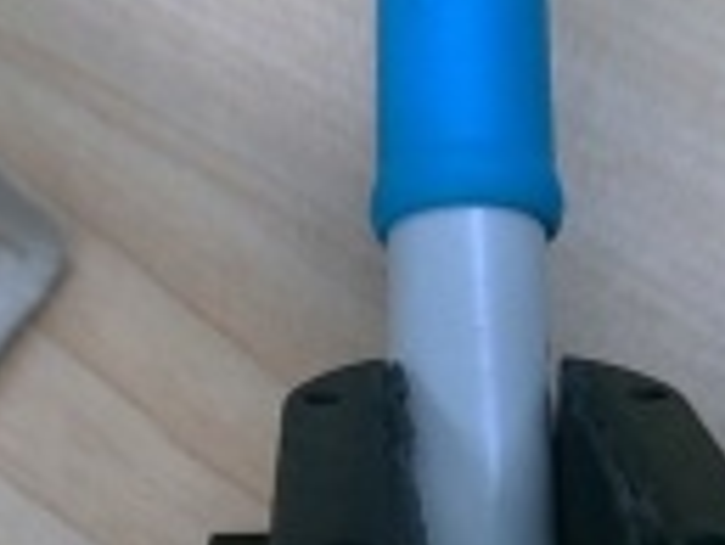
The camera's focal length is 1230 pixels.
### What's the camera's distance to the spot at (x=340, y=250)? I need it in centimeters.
It's 13.9 cm away.

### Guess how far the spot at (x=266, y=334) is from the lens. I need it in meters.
It's 0.136 m away.

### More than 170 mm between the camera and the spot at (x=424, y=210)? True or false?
False.

